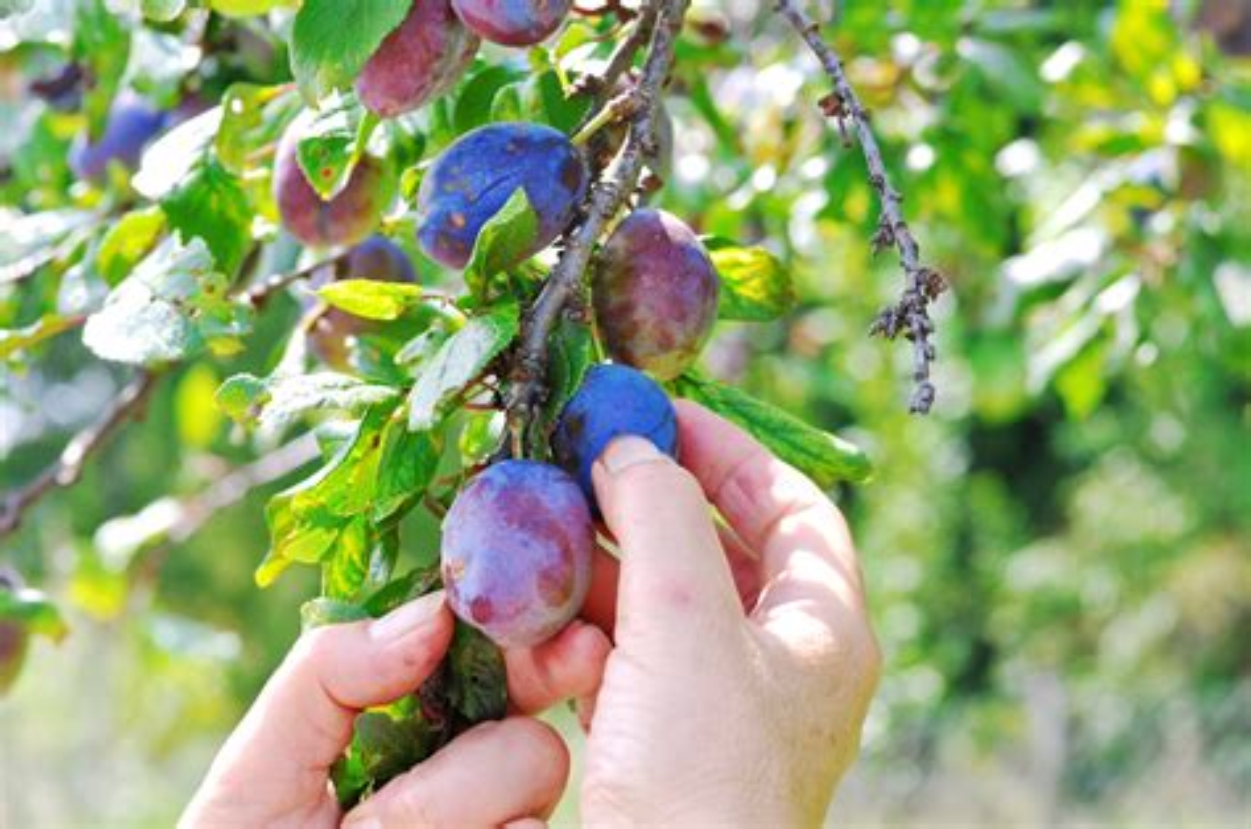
narrower than 6cm, the purple plum at pixel x=518, y=553? (yes/no) Yes
Estimate the physical length of the green leaf at pixel x=782, y=434 from the picture. Answer in centimeters. Leave out the unit. 6.0
As seen in the photo, which lies farther from the camera: the purple plum at pixel x=518, y=553 or the green leaf at pixel x=782, y=434? green leaf
